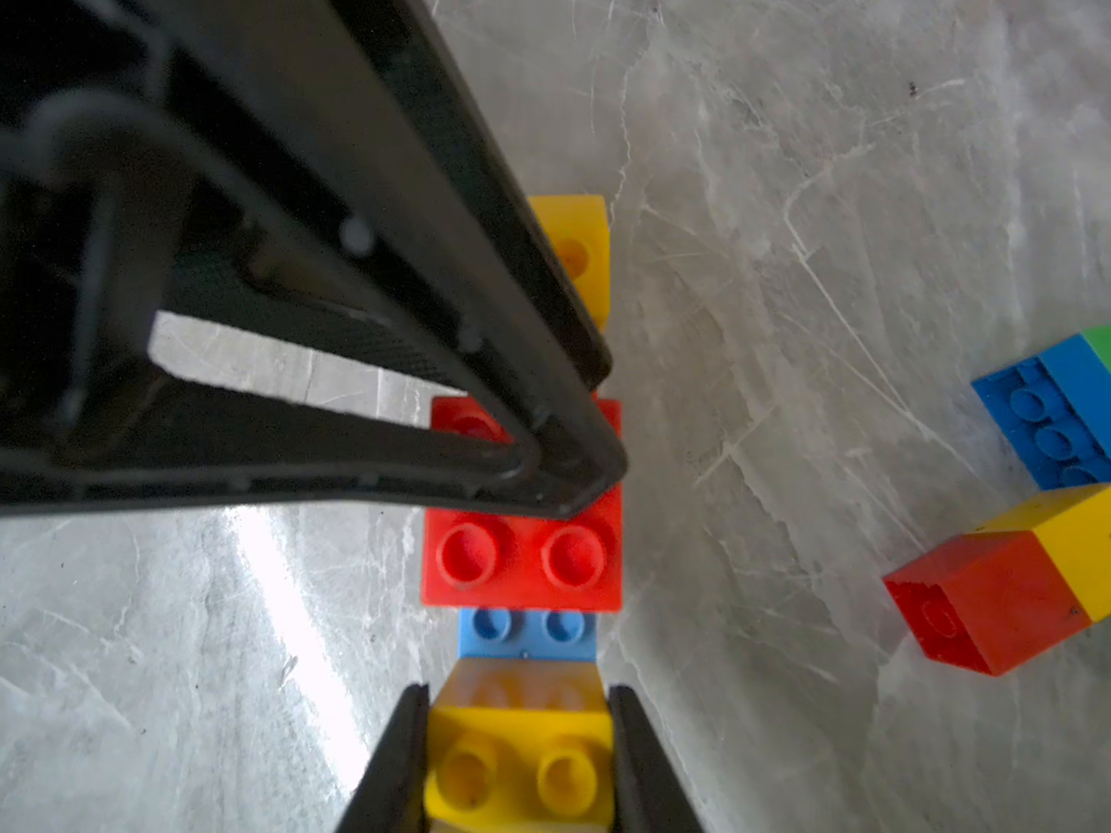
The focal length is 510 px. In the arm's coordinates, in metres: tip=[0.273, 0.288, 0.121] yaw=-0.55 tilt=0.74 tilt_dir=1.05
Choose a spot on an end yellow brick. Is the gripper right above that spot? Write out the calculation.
End yellow brick: pixel (516, 767)
Where the gripper would land: (524, 718)
Gap right in the picture ~ -0.001 m
Gap up in the picture ~ -0.002 m
Picture right, in the arm's axes = (cos(yaw), sin(yaw)) = (cos(-0.55), sin(-0.55)) = (0.853, -0.523)
Picture up, in the arm's axes = (-sin(yaw), cos(yaw)) = (0.523, 0.853)
Move = gap right * picture right + gap up * picture up = -0.001 * (0.853, -0.523) + (-0.002) * (0.523, 0.853) = (-0.002, -0.001) m
Goal = tip + move = (0.273, 0.288) + (-0.002, -0.001) = (0.271, 0.287) m
Distance to move = sqrt((-0.002)**2 + (-0.001)**2) = 0.002 m
Lined up (within 0.02 m)? 0.002 < 0.02, so yes
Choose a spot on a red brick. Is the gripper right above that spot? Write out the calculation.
Red brick: pixel (521, 560)
Where the gripper would land: (524, 718)
Gap right in the picture ~ 0.000 m
Gap up in the picture ~ 0.027 m
Picture right, in the arm's axes = (cos(yaw), sin(yaw)) = (cos(-0.55), sin(-0.55)) = (0.853, -0.523)
Picture up, in the arm's axes = (-sin(yaw), cos(yaw)) = (0.523, 0.853)
Move = gap right * picture right + gap up * picture up = 0.000 * (0.853, -0.523) + 0.027 * (0.523, 0.853) = (0.014, 0.023) m
Goal = tip + move = (0.273, 0.288) + (0.014, 0.023) = (0.287, 0.311) m
Distance to move = sqrt(0.014**2 + 0.023**2) = 0.027 m
Lined up (within 0.02 m)? 0.027 >= 0.02, so no
